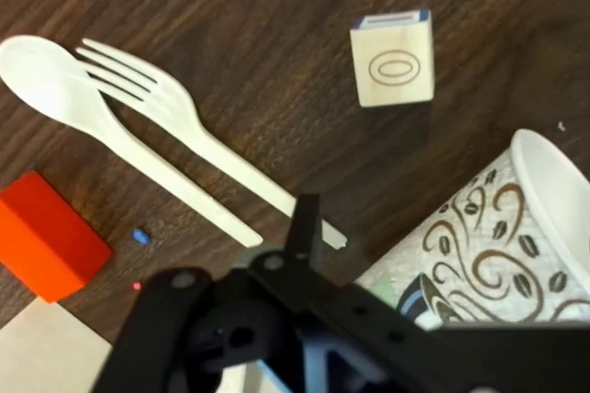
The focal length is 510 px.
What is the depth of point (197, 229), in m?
0.27
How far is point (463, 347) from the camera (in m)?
0.09
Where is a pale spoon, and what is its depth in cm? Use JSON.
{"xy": [127, 144], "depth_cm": 24.5}
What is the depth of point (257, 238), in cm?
27.0
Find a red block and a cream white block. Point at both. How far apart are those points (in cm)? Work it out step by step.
Red block: pixel (37, 237), depth ≈ 25.0 cm
Cream white block: pixel (393, 68), depth ≈ 19.5 cm
Difference in the image plane ≈ 18.8 cm
Depth difference = 25.0 - 19.5 = 5.5 cm
Total distance = √(difference in the image plane² + depth difference²) = √(18.8² + 5.5²) = 19.6 cm
